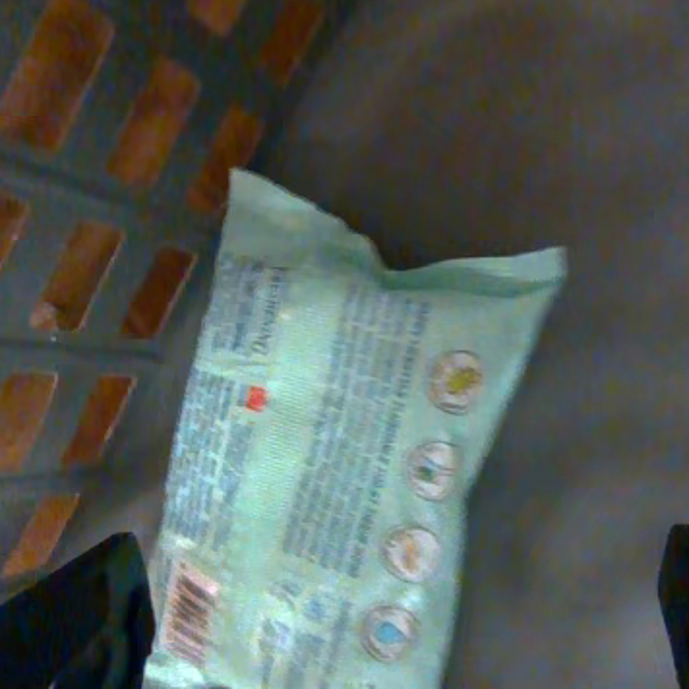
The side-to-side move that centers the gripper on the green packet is 1.1 cm left.
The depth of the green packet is 14.8 cm.
